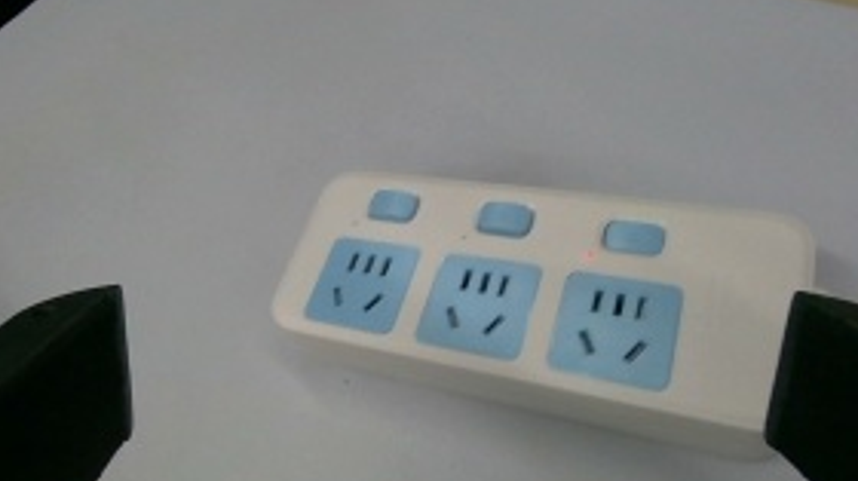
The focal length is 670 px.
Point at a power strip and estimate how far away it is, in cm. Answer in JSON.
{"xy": [583, 307], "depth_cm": 20.1}
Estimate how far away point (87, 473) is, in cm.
8.1
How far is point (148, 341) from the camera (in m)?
0.283
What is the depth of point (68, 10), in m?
0.458
